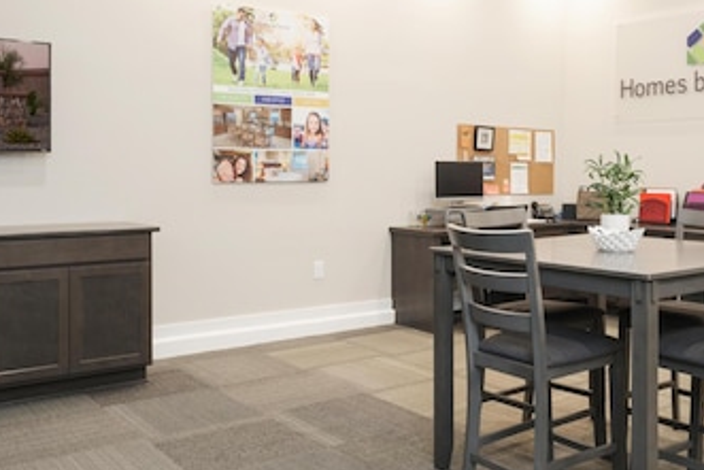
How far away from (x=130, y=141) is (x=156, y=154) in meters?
0.17

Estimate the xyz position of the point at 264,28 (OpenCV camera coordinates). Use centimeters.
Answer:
(-59, -140, 539)

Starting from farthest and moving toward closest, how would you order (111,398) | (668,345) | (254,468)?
(111,398), (254,468), (668,345)

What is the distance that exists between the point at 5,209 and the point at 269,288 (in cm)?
176

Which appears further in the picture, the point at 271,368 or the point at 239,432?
the point at 271,368

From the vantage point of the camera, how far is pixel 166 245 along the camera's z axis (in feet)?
16.7

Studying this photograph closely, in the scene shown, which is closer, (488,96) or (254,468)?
(254,468)

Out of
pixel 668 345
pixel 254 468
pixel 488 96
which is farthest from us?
pixel 488 96

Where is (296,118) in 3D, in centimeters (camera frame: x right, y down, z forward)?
(-38, -82, 554)

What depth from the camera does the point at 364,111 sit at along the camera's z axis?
5.88m

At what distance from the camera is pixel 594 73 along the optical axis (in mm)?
6802

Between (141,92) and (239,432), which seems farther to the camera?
(141,92)

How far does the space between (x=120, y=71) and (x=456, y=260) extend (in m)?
2.94

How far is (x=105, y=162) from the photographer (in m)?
4.84

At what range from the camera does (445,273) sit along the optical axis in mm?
3060

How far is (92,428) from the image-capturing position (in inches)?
147

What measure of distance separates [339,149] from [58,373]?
2518 millimetres

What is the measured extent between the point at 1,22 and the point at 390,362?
296cm

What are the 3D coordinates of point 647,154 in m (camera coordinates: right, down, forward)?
(2.44, -0.67, 6.38)

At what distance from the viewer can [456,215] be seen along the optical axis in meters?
4.34

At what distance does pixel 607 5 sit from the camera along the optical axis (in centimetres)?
667

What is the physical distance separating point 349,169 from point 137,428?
2696 millimetres

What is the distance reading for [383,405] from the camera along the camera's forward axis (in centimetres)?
399
